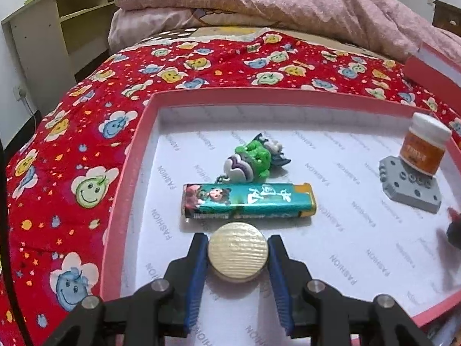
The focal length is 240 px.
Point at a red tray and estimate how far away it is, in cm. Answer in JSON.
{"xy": [122, 195], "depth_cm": 11.6}
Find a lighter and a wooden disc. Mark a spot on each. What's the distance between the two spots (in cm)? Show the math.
Lighter: at (249, 205), depth ≈ 13.1 cm
Wooden disc: at (238, 251), depth ≈ 11.2 cm
Gap across the image ≈ 2.2 cm
Depth gap = 13.1 - 11.2 = 1.9 cm
Straight-line distance = √(gap across the image² + depth gap²) = √(2.2² + 1.9²) = 2.9 cm
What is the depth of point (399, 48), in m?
0.473
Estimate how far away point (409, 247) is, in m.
0.127
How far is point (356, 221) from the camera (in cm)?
14.0
